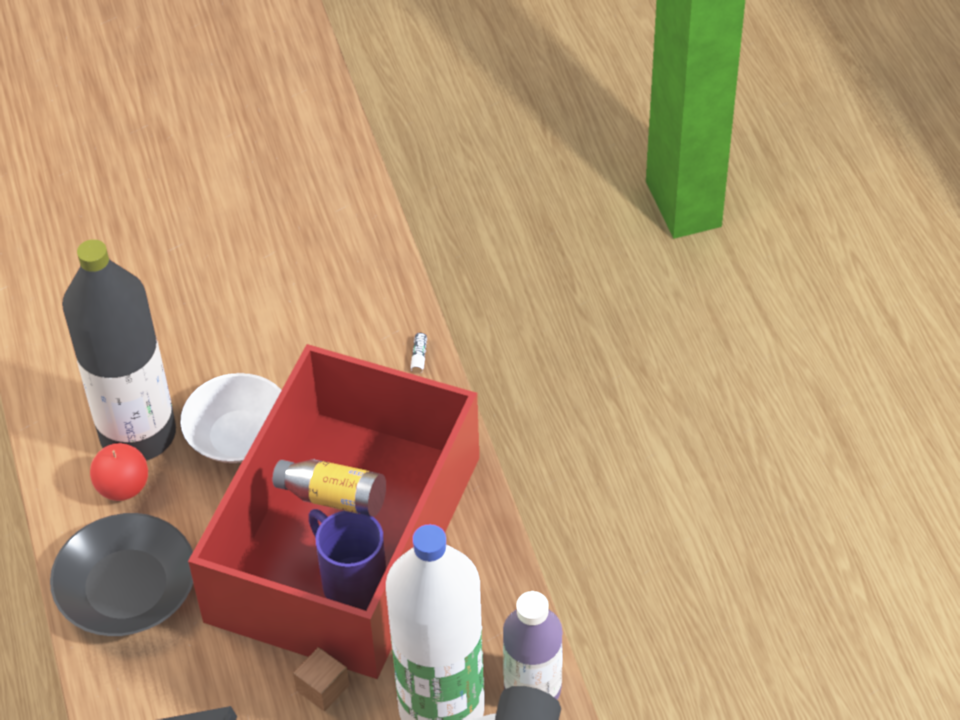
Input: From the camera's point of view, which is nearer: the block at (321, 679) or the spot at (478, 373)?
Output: the block at (321, 679)
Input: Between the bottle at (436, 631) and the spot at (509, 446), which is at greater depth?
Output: the spot at (509, 446)
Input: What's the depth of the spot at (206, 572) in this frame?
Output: roughly 2.13 meters
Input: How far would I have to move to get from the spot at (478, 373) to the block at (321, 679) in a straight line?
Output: roughly 1.30 meters
